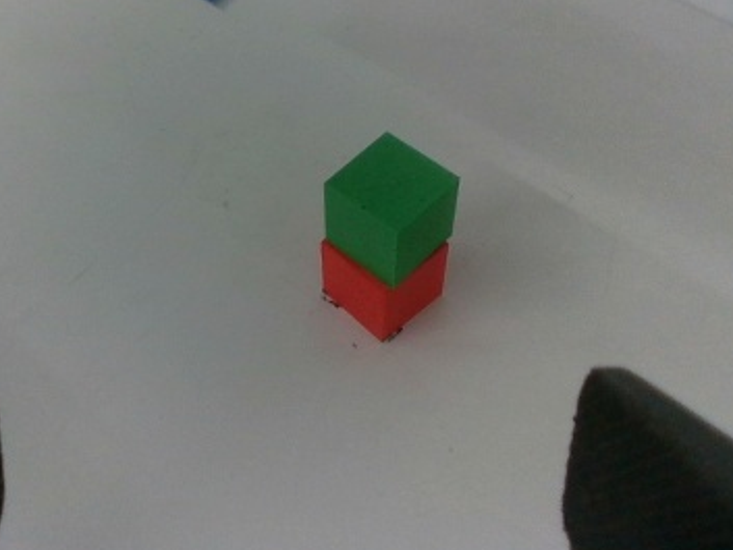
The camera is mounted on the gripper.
Does the green cube near (391, 194) lie closer than 80 cm to the tips of the claw?
Options: Yes | No
Answer:
Yes
If the gripper were to line up with the red cube near (383, 306), would it shift left or right?
Options: right | left
Answer:
right
